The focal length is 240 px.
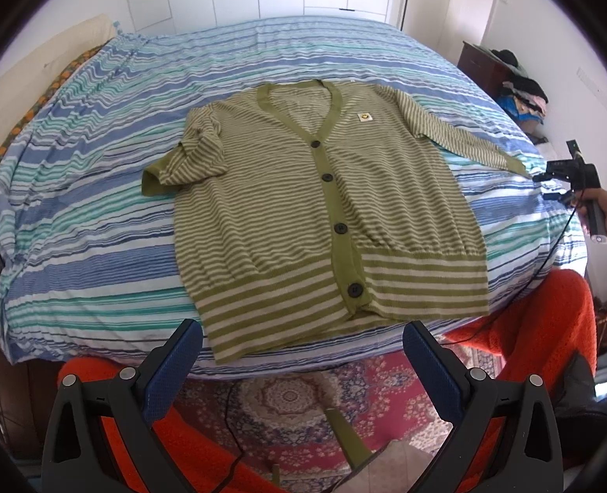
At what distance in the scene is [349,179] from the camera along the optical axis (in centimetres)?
31.6

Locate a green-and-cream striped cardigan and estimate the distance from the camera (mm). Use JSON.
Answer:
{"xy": [324, 213], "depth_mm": 291}

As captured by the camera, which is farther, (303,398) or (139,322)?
(303,398)

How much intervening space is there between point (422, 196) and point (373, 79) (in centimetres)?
40.7

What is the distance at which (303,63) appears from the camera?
1.806 feet

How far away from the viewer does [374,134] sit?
38.1 centimetres

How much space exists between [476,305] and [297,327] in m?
0.218

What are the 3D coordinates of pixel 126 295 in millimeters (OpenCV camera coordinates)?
(-226, 61, 244)

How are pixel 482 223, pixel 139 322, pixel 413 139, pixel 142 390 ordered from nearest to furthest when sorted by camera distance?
1. pixel 142 390
2. pixel 139 322
3. pixel 482 223
4. pixel 413 139

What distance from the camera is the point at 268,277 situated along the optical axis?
25.2cm

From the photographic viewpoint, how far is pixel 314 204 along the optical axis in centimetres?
30.0

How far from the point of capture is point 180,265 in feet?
0.842

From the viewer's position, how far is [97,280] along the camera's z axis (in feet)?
0.819

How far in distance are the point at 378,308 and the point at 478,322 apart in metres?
0.393

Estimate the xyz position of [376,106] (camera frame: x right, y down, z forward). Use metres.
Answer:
(0.152, -0.293, 0.427)

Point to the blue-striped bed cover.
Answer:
[89,237]

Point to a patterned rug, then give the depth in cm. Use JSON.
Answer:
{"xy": [289, 401], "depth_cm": 58.7}

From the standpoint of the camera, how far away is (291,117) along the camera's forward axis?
1.340ft

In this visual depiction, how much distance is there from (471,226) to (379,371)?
0.531 meters

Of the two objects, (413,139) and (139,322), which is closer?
(139,322)
